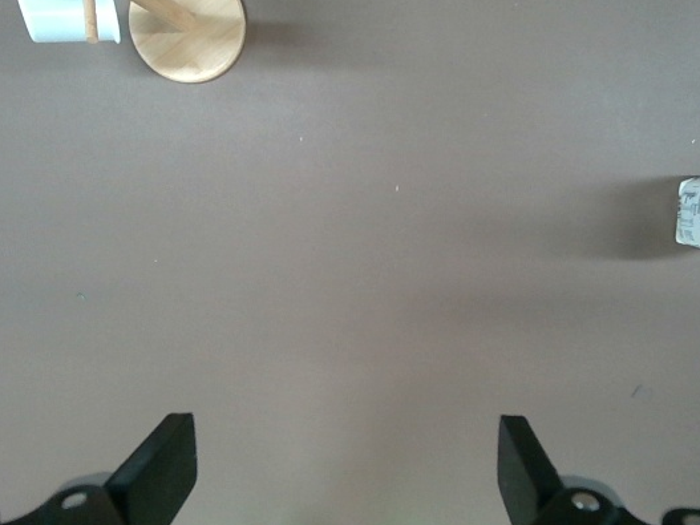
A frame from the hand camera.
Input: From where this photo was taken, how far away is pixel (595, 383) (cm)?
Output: 63.0 cm
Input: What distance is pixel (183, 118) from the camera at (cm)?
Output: 59.4 cm
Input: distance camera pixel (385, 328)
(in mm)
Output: 632 mm
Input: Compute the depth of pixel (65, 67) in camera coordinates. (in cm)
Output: 59.0 cm
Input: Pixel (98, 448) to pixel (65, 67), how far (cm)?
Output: 47.4 cm
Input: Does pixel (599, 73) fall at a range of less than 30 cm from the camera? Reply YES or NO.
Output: NO
